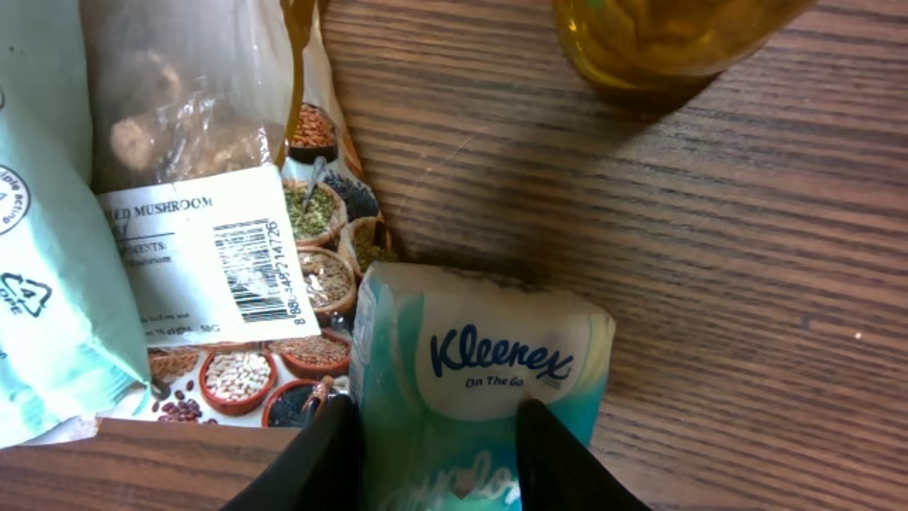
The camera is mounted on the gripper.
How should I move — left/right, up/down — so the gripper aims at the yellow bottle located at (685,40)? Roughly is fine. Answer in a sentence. For the TCP to aim directly at the yellow bottle located at (685,40), the required in-plane correction is 41 mm right and 72 mm up.
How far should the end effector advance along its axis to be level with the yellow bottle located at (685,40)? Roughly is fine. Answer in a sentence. The axial distance from the jaws to the yellow bottle located at (685,40) is 15 mm.
